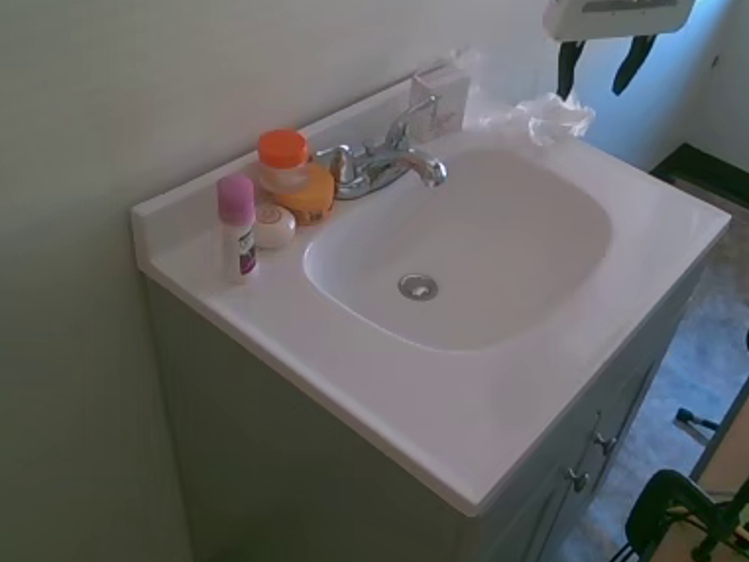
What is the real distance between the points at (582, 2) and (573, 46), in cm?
6.4
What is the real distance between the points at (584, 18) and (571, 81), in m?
0.097
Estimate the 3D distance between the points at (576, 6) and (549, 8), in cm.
3.4
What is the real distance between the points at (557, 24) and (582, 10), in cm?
3.5
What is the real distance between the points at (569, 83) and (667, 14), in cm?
14.6
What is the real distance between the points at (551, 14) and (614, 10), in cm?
8.0
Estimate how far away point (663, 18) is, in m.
0.983
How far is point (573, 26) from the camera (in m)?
0.937
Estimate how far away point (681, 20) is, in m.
0.996
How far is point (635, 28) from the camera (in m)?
0.978
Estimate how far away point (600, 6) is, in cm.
93.4
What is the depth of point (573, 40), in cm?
96.3
